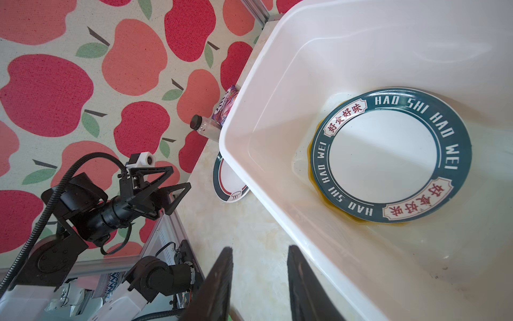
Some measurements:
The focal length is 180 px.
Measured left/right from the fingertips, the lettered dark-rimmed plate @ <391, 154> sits nineteen centimetres right.
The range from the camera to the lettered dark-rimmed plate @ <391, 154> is twenty-five centimetres.
